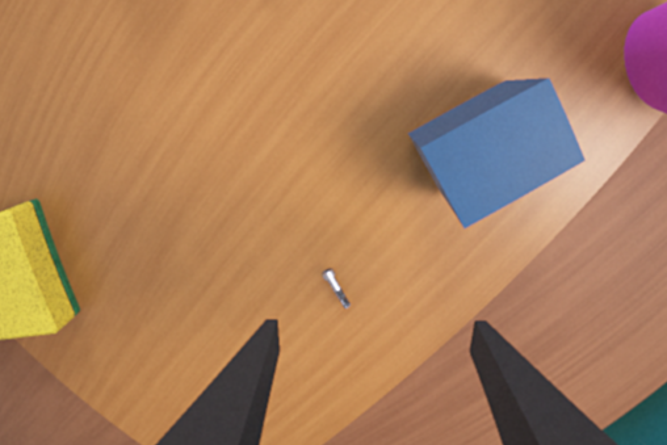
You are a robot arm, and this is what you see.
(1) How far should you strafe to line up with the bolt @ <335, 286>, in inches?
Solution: Best guess: 0.6in left.
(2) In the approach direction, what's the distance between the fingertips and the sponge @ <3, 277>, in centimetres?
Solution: 4.5cm more.
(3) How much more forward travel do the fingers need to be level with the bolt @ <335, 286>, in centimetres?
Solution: 5.9cm more.
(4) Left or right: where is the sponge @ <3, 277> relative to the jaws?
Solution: I'd say left.
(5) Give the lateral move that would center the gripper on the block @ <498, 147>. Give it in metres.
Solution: About 0.040m right, I think.
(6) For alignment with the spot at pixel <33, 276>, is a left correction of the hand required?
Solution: Yes.
